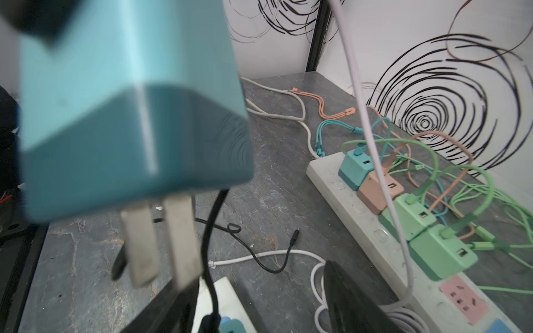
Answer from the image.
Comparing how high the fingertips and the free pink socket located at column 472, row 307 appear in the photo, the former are higher.
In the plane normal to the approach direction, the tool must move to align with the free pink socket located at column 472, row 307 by 22.7 cm to the right and 12.7 cm down.
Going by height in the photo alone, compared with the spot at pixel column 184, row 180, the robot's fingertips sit lower.
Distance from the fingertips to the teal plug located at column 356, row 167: 23.0 cm.
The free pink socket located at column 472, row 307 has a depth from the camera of 19.7 cm.
